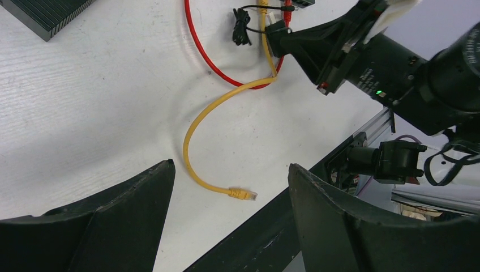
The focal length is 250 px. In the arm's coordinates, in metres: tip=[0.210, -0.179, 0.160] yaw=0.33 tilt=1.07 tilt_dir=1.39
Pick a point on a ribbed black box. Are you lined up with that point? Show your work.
Ribbed black box: pixel (45, 15)
Spot straight below the gripper: (140, 151)
Offset right in the picture ≈ -0.082 m
Offset up in the picture ≈ 0.109 m
Picture right, in the arm's axes = (cos(yaw), sin(yaw)) = (cos(0.33), sin(0.33)) = (0.946, 0.324)
Picture up, in the arm's axes = (-sin(yaw), cos(yaw)) = (-0.324, 0.946)
Move = offset right × picture right + offset up × picture up = -0.082 × (0.946, 0.324) + 0.109 × (-0.324, 0.946) = (-0.113, 0.077) m
Target = tip + move = (0.210, -0.179) + (-0.113, 0.077) = (0.097, -0.102) m
Distance to move = √((-0.113)² + 0.077²) = 0.137 m
Lined up (within 0.02 m)? 0.137 ≥ 0.02, so no
